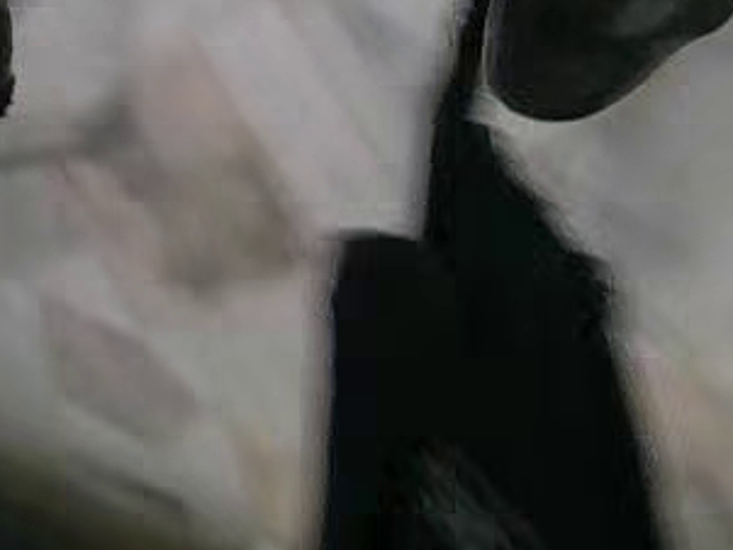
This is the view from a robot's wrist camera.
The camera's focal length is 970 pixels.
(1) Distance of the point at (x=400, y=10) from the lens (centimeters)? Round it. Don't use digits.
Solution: Ninety centimetres
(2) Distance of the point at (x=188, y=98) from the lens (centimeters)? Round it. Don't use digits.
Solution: One hundred four centimetres
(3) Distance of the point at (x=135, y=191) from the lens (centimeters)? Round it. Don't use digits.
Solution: One hundred sixteen centimetres
